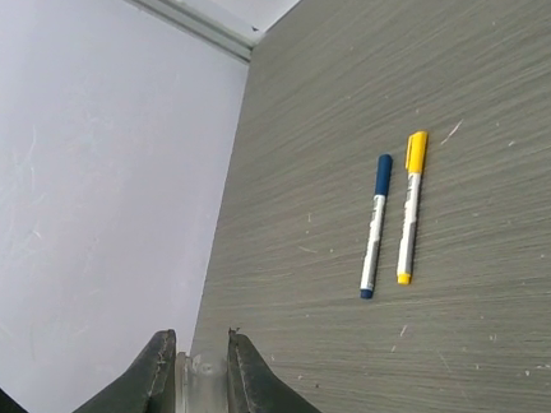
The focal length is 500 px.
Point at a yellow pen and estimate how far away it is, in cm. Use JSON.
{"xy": [415, 152], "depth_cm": 43.1}
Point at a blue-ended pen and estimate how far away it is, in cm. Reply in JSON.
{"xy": [384, 162], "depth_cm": 46.5}
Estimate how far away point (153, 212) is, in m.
0.813
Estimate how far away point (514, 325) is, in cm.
32.5
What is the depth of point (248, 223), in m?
0.686
